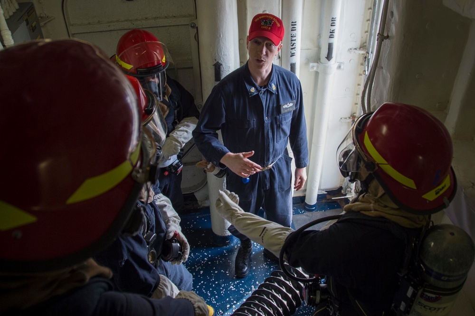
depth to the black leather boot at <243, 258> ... 2.18 metres
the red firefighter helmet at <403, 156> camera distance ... 1.02 metres
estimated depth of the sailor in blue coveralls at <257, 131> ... 1.89 metres
